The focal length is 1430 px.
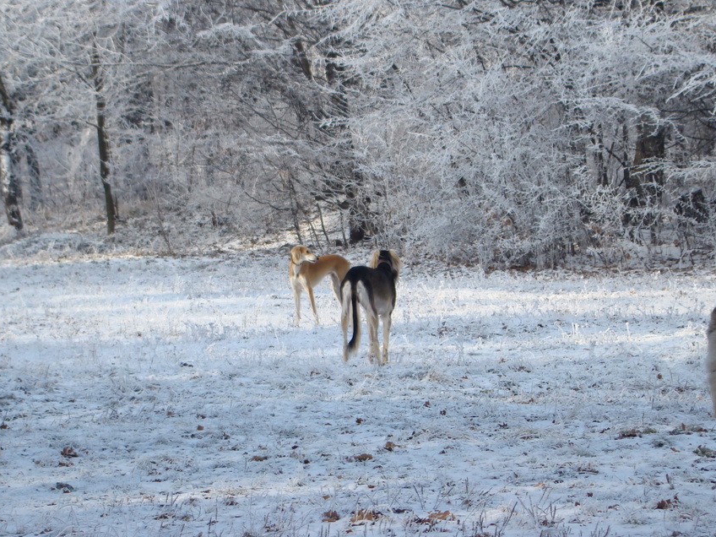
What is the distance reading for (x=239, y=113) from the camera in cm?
5251

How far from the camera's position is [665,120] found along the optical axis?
106ft

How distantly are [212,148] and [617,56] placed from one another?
2580cm

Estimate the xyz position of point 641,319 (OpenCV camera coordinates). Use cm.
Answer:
(433, 78, 2197)

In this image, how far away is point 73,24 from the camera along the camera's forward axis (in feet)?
166

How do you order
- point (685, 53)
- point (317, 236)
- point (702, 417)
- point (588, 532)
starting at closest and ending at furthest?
point (588, 532)
point (702, 417)
point (685, 53)
point (317, 236)

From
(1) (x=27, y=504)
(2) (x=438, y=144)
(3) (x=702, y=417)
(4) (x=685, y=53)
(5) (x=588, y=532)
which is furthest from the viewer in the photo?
(2) (x=438, y=144)

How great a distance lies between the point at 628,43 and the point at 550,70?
342 centimetres

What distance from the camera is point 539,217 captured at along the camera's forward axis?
123 ft

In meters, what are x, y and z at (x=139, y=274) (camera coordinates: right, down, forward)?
(-6.58, 0.19, 43.16)

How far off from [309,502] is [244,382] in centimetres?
707

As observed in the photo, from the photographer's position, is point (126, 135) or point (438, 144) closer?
point (438, 144)

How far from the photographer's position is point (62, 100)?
60671 millimetres

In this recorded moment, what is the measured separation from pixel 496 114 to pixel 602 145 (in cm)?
286

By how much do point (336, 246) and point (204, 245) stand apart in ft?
24.3

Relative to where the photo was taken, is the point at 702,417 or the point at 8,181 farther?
the point at 8,181

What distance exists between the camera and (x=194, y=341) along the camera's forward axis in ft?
68.8

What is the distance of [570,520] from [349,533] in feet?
4.10

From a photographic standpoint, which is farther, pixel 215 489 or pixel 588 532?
pixel 215 489

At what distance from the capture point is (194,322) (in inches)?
977

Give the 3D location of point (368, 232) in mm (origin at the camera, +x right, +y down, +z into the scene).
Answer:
(376, -1279, 51143)

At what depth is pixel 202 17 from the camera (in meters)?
50.6

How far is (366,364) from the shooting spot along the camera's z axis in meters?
17.4
